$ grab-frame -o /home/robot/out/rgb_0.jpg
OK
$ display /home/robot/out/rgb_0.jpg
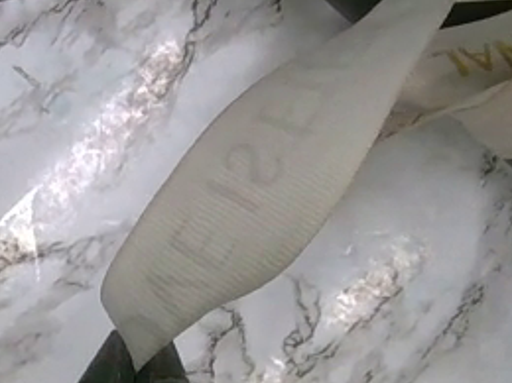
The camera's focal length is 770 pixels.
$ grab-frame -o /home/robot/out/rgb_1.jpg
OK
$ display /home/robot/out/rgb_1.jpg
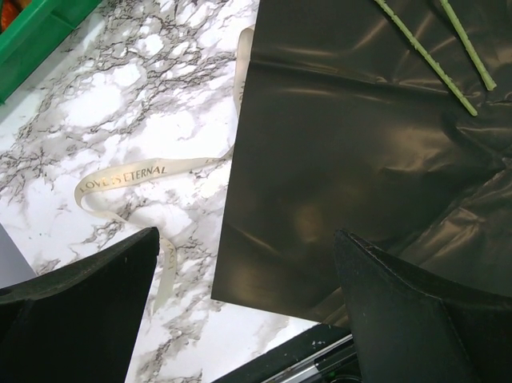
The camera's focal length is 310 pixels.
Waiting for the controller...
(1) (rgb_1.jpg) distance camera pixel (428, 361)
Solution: The camera is separated from pixel (428, 361) by 6.9 cm.
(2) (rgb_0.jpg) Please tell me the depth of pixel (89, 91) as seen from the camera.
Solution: Measured from the camera, pixel (89, 91) is 25.1 cm away.
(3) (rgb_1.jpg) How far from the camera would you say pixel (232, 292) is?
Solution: The camera is separated from pixel (232, 292) by 35.7 cm.
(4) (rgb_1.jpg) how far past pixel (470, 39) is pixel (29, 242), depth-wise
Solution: The camera's distance to pixel (29, 242) is greater than its distance to pixel (470, 39) by 9.4 cm.
